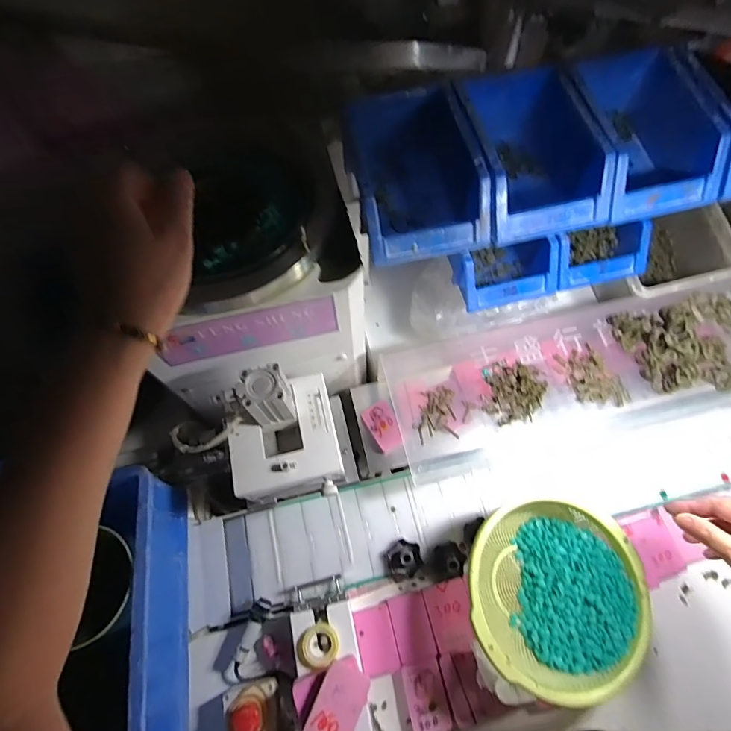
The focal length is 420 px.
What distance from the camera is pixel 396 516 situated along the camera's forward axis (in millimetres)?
569

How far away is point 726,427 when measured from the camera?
2.069 ft

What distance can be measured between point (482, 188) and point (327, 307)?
7.61 inches

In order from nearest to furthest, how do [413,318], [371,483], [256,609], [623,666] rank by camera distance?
[623,666]
[256,609]
[371,483]
[413,318]

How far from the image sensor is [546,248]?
53.3 cm

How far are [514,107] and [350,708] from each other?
675 millimetres

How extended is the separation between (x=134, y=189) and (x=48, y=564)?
23.2 cm

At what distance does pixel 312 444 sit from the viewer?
505mm

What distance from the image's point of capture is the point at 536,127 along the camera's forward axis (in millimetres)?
488

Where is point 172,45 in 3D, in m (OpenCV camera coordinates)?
(-0.255, -0.423, 0.557)

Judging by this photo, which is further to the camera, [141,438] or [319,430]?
[141,438]

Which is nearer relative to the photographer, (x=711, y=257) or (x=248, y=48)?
(x=248, y=48)

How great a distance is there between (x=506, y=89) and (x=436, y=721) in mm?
723

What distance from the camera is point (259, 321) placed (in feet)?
1.462

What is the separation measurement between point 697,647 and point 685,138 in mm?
592

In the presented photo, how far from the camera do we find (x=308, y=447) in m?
0.502

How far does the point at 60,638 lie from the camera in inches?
9.10

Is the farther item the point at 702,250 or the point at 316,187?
the point at 702,250

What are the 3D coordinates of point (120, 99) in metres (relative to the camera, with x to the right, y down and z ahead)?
(-0.333, -0.361, 0.572)

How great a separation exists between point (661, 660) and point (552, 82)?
688 mm

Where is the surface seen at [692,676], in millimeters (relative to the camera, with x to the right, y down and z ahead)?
(387, 369, 499)

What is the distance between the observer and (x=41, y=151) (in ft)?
1.865

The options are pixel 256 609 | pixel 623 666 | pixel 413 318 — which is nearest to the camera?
pixel 623 666
